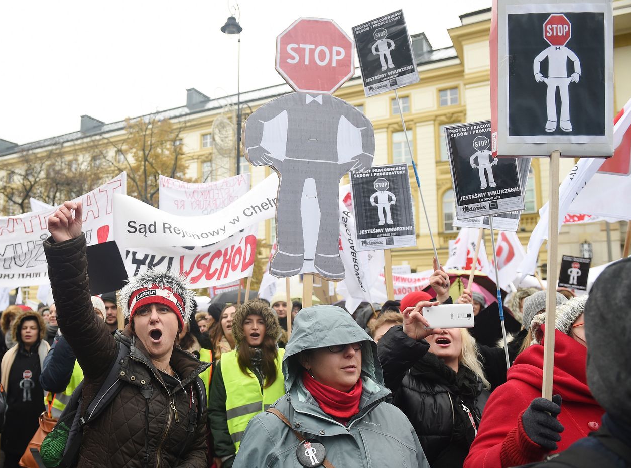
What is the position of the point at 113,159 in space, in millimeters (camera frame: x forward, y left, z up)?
(34296, 12315, 4539)

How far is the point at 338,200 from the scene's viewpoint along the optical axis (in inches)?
166

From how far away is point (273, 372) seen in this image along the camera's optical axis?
3868mm

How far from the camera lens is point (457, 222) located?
4.82 metres

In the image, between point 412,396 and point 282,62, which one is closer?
point 412,396

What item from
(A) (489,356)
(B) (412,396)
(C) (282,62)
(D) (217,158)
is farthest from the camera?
(D) (217,158)

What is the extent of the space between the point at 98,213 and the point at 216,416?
315 centimetres

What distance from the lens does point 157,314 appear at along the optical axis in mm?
2946

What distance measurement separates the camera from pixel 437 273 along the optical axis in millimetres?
3294

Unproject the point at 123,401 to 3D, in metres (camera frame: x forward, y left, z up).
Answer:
(2.66, 0.91, -0.79)

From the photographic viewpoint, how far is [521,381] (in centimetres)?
223

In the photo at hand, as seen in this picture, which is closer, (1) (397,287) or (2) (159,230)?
(2) (159,230)

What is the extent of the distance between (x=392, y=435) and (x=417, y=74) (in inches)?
129

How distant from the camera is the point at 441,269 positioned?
130 inches

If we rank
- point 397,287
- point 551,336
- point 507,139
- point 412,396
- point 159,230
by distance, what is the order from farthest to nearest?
point 397,287 → point 159,230 → point 412,396 → point 507,139 → point 551,336

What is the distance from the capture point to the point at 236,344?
403 cm

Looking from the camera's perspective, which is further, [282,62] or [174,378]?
[282,62]

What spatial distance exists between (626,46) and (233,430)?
22795 mm

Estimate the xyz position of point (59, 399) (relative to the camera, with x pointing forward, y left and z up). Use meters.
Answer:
(4.43, 2.01, -1.30)

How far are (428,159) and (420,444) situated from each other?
1162 inches

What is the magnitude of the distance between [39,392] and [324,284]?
376cm

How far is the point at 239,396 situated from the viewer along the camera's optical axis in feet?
12.2

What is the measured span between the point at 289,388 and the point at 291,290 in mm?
9343
